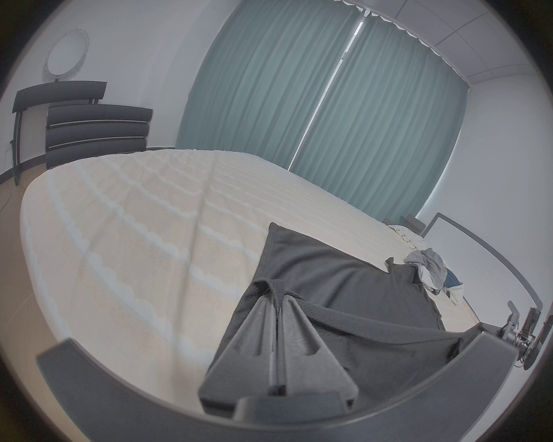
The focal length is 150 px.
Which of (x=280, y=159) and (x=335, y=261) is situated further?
(x=280, y=159)

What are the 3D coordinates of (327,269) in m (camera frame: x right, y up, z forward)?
(0.091, -0.086, 0.252)

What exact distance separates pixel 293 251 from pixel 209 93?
2.17 meters

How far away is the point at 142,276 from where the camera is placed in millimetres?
117

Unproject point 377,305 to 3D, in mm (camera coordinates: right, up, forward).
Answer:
(185, -154, 217)

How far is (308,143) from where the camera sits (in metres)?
1.47

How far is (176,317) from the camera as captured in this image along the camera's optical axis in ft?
0.35

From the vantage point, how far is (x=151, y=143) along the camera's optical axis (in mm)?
1400

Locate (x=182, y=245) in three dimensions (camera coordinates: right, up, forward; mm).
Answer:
(-122, -32, 174)

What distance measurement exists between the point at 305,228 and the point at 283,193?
0.24m

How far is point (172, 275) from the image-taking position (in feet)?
0.45

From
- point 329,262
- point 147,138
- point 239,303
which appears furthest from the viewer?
point 147,138

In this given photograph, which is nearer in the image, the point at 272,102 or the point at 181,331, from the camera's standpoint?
the point at 181,331

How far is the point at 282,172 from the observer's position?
3.462 ft

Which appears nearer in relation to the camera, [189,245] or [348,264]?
[189,245]

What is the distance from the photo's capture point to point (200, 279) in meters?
0.15

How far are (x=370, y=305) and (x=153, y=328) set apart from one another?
30.1 cm

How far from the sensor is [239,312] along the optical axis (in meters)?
0.14

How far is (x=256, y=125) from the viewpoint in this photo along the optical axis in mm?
1505

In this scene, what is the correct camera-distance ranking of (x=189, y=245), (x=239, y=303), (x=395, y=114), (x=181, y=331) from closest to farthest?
(x=181, y=331) → (x=239, y=303) → (x=189, y=245) → (x=395, y=114)

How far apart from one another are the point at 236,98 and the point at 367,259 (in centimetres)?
198.3

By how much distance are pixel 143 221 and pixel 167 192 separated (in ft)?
0.36

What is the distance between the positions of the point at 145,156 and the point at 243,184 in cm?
31.8
